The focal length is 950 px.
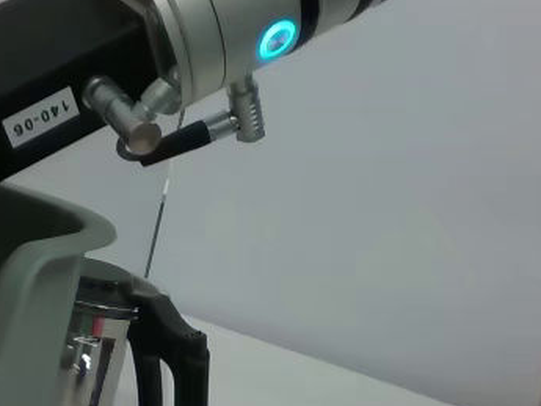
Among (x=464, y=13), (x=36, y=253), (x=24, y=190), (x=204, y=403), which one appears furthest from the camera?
(x=464, y=13)

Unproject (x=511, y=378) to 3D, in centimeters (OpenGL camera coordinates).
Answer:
(21.0, -15.4, -85.0)

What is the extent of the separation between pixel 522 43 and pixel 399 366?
0.299 m

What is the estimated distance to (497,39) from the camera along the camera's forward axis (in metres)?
0.824

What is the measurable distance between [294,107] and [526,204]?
0.217m

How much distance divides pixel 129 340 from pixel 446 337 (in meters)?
0.433

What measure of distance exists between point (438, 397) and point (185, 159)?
320 millimetres

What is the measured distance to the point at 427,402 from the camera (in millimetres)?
849

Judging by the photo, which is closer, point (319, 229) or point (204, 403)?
point (204, 403)

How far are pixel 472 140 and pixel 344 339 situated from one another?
0.698 ft

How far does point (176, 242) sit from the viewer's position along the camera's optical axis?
3.022 ft

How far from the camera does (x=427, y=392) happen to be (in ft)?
2.862

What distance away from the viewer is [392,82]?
0.850 meters

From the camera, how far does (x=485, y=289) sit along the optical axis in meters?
0.848

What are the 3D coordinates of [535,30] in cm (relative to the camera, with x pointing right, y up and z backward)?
(21.5, 14.0, -81.6)

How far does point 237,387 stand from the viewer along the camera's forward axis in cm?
75.6

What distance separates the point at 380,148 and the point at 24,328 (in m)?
0.647

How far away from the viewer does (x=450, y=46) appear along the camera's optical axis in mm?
834

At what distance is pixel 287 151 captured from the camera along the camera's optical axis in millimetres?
881

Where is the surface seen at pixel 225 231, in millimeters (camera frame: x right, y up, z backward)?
(-43, -27, -906)

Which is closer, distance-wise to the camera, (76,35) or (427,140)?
(76,35)

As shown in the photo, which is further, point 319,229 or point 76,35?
point 319,229

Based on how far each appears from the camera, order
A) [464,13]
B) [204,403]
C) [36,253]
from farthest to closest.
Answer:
[464,13]
[204,403]
[36,253]
